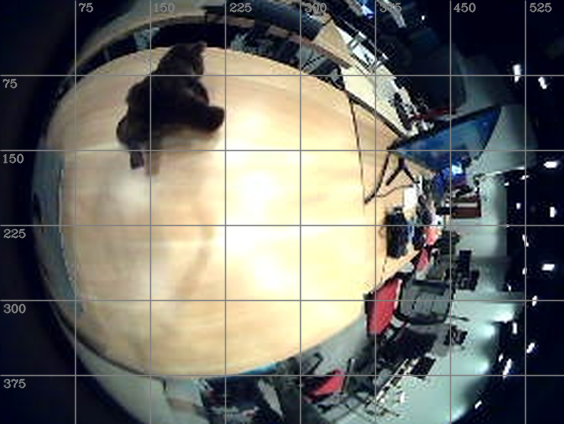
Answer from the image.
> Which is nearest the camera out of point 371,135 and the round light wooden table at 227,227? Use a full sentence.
Weighing point 371,135 against the round light wooden table at 227,227 for camera distance, the nearer is the round light wooden table at 227,227.
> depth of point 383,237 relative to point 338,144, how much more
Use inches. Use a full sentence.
Measured from the camera, point 383,237 sits behind point 338,144 by 6 inches.
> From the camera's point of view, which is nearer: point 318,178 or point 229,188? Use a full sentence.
Of point 318,178 and point 229,188, the shallower in depth is point 229,188.
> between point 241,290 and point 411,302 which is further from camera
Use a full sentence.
Between point 241,290 and point 411,302, the more distant from the lens is point 411,302.
